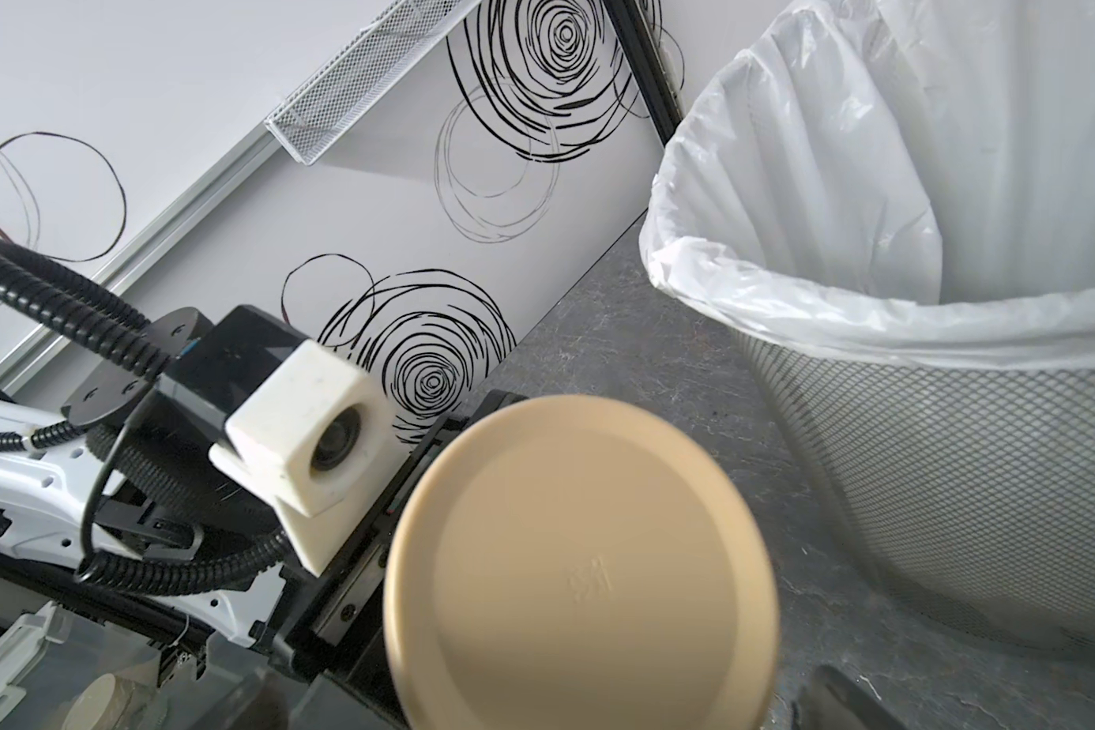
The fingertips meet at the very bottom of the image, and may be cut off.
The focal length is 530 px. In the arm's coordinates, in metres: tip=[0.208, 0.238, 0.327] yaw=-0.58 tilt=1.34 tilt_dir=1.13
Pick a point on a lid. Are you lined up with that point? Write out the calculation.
Lid: at (580, 626)
Where the gripper would land, going straight down: (547, 695)
Offset right in the picture ~ 0.007 m
Offset up in the picture ~ 0.009 m
Picture right, in the arm's axes = (cos(yaw), sin(yaw)) = (cos(-0.58), sin(-0.58)) = (0.836, -0.548)
Picture up, in the arm's axes = (-sin(yaw), cos(yaw)) = (0.548, 0.836)
Move = offset right * picture right + offset up * picture up = 0.007 * (0.836, -0.548) + 0.009 * (0.548, 0.836) = (0.011, 0.004) m
Goal = tip + move = (0.208, 0.238) + (0.011, 0.004) = (0.219, 0.242) m
Length of the move = sqrt(0.011**2 + 0.004**2) = 0.012 m
Lined up (within 0.02 m)? 0.012 < 0.02, so yes
